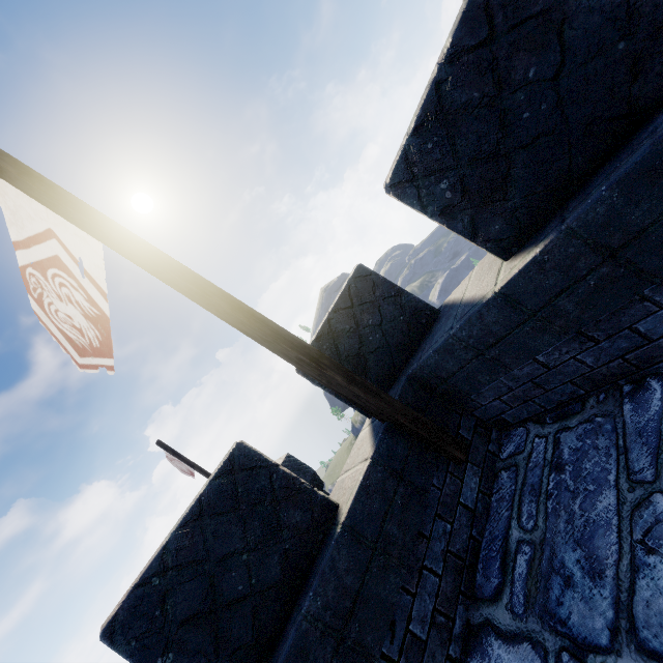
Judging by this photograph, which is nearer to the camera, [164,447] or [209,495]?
[209,495]

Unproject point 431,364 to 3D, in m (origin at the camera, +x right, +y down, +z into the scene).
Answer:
(0.86, 0.28, 2.87)

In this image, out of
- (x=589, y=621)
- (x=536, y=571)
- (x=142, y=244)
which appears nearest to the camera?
(x=589, y=621)

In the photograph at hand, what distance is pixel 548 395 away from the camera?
8.20 feet

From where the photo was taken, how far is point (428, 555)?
93.4 inches

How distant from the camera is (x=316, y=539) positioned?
248 centimetres

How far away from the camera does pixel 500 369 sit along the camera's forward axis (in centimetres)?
253

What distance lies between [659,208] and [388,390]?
2480 millimetres

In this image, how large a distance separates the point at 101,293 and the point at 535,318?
419 cm

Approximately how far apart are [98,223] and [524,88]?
11.0ft

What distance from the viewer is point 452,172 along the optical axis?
2008mm

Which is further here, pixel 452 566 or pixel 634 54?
pixel 452 566

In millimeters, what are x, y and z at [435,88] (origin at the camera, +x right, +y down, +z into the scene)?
(555, -1294, 1766)

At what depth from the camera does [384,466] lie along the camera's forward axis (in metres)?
2.62

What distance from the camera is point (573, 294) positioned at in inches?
74.4

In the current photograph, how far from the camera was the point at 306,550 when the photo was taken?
7.96 feet

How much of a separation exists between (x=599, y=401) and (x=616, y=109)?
1733 mm

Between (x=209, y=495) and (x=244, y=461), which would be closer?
(x=209, y=495)

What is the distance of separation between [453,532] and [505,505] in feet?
1.47

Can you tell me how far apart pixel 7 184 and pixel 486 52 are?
4.32 meters

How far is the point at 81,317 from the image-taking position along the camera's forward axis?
13.7 feet

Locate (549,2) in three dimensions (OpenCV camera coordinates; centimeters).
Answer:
(91, -138, 139)

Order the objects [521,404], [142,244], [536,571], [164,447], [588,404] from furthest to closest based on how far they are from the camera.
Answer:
[164,447] → [142,244] → [521,404] → [588,404] → [536,571]
